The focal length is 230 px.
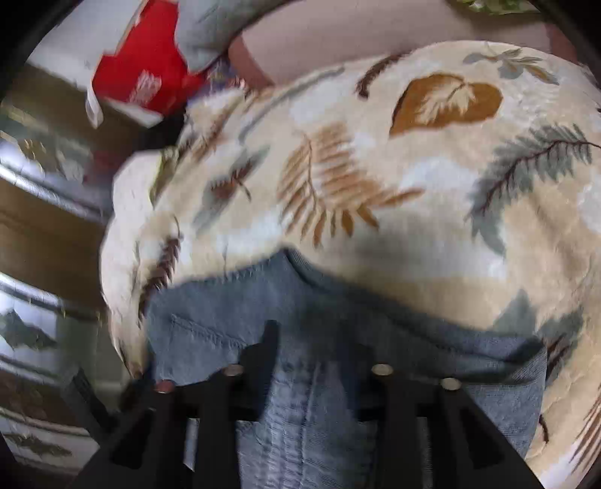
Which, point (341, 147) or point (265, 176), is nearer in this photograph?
point (341, 147)

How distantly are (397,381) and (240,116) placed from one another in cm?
51.4

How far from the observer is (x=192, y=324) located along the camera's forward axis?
20.4 centimetres

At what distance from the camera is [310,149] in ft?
0.810

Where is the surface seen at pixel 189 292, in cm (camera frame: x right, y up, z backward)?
(-12.4, -3.0, -22.5)

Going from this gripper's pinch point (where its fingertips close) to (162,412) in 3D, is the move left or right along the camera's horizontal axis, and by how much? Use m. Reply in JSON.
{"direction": "left", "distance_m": 0.049}

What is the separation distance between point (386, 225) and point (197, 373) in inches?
8.53

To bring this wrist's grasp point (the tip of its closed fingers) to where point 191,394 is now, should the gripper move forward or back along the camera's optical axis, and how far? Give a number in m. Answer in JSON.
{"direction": "back", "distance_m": 0.058}

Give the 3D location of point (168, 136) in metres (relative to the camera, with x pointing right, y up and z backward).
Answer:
(-0.405, 0.380, -0.522)

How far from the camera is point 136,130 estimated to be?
32.62 inches

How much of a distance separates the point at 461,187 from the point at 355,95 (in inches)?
7.79

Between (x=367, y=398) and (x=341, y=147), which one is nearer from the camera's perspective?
(x=367, y=398)

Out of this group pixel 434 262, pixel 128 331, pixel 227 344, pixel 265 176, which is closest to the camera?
pixel 434 262

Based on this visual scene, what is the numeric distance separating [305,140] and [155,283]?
1.059 feet

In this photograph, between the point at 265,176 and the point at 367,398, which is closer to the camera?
the point at 367,398

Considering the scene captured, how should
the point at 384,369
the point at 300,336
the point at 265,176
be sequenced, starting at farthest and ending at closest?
the point at 265,176 > the point at 300,336 > the point at 384,369

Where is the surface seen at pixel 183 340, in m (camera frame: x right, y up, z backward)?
(-0.122, -0.077, -0.199)

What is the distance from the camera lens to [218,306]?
0.721 ft

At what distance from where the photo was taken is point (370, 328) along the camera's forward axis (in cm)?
14.6

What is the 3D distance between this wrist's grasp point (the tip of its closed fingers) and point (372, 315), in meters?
0.049

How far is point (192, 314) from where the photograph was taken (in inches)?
8.24

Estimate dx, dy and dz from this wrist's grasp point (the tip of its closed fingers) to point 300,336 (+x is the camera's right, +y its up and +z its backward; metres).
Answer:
(-0.005, -0.018, -0.039)

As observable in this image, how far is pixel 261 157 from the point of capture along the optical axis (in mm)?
293

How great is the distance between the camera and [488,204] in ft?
0.421

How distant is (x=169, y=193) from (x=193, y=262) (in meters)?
0.182

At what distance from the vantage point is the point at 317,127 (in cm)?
25.5

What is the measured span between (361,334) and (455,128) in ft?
0.676
